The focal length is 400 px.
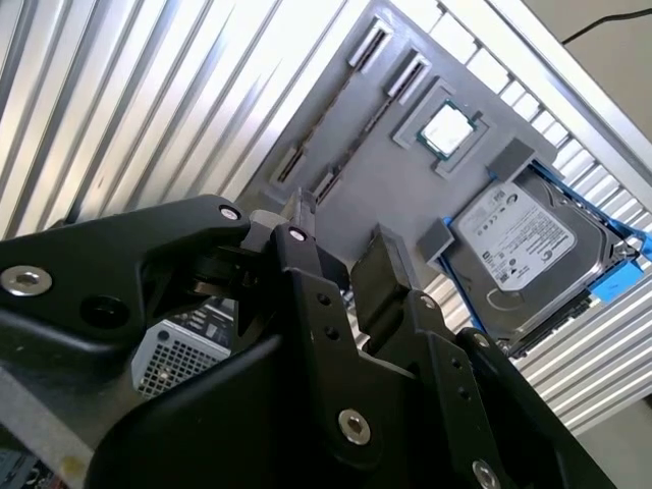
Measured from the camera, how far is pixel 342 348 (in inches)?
3.03

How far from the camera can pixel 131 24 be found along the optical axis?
11.61 inches

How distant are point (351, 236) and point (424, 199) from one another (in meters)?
0.07

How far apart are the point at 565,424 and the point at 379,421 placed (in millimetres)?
621

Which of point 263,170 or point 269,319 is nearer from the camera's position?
point 269,319

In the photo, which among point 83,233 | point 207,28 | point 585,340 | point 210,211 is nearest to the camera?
point 83,233

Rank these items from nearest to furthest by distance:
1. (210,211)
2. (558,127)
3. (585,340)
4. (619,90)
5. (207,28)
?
(210,211)
(207,28)
(558,127)
(585,340)
(619,90)

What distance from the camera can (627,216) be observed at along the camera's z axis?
0.39 meters

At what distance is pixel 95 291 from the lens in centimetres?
6.4

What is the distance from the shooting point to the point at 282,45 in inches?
11.94

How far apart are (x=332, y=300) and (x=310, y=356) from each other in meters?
0.02

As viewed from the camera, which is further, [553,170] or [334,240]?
[334,240]

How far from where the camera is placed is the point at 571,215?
0.27m

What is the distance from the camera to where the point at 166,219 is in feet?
0.29

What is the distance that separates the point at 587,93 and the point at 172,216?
363 mm

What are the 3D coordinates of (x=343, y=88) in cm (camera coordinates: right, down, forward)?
(1.5, -12.0, 30.9)

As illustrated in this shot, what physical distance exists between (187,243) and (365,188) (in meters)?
0.28

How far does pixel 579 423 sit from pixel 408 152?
18.84 inches

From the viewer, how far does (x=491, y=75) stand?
0.32m

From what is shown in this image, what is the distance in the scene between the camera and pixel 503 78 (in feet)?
1.05

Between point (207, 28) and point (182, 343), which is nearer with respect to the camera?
point (207, 28)

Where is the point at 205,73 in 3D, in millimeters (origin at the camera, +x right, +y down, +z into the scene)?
(-93, -133, 313)

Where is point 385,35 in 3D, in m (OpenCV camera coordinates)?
(0.042, -0.144, 0.277)
